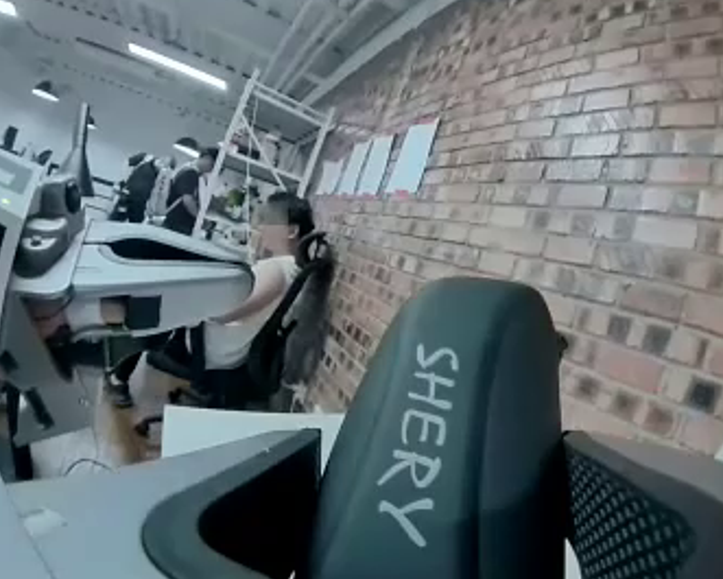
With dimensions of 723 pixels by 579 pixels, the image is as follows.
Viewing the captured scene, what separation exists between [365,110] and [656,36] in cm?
157.7

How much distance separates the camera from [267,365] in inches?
59.77

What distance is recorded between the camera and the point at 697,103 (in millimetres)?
342

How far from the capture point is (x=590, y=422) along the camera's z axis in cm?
46.0

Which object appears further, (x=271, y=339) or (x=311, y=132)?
(x=311, y=132)

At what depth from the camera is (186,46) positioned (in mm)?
3896

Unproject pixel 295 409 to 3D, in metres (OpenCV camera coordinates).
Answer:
(-0.339, 0.596, 1.631)

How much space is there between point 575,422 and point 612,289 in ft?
0.829

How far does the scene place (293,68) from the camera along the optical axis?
119.11 inches

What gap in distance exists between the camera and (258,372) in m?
1.485

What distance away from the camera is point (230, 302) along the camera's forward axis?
19.8 centimetres

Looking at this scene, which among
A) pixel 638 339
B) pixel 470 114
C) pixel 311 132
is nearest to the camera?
pixel 638 339

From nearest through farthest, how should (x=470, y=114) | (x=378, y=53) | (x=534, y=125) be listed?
(x=534, y=125)
(x=470, y=114)
(x=378, y=53)

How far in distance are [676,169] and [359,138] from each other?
159.3cm

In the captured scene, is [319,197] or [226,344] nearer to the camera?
[226,344]

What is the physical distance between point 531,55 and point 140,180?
15.428ft

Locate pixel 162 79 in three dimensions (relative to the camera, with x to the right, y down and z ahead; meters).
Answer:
(-3.232, -3.137, 4.385)

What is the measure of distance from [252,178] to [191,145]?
156.03 inches

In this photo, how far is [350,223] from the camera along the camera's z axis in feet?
5.007

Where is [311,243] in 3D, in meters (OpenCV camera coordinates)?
(-0.239, -0.214, 1.561)

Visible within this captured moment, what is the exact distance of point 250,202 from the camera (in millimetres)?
2357

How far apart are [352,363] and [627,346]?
0.948 m

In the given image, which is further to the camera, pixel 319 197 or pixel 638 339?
pixel 319 197
